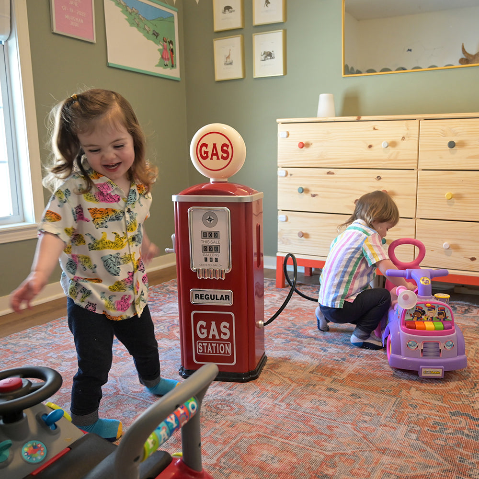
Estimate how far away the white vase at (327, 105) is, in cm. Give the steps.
Opposite edges: (326, 93), (326, 117)
Actual size ≈ 15.2 cm
Size in the image = 117 - 93 = 24 px
Focal length ≈ 470 px
Depth = focal length × actual size / size in the image = 470 × 15.2 / 24 = 297.7 cm
